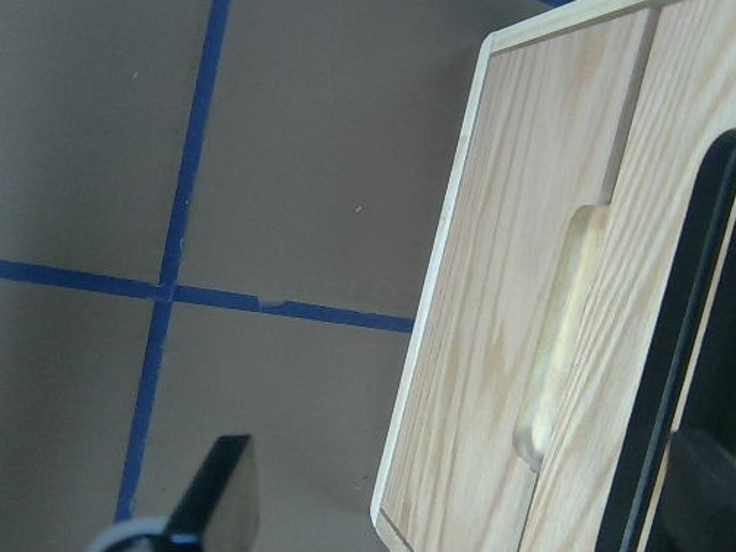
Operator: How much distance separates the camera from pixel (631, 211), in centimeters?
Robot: roughly 28.7 centimeters
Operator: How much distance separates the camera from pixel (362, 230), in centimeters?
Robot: roughly 44.2 centimeters
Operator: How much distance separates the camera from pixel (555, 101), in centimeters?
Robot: roughly 36.2 centimeters
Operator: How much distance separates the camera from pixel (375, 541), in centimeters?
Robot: roughly 48.0 centimeters
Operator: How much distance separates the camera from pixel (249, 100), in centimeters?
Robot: roughly 40.8 centimeters
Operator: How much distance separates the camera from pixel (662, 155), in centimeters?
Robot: roughly 27.6 centimeters
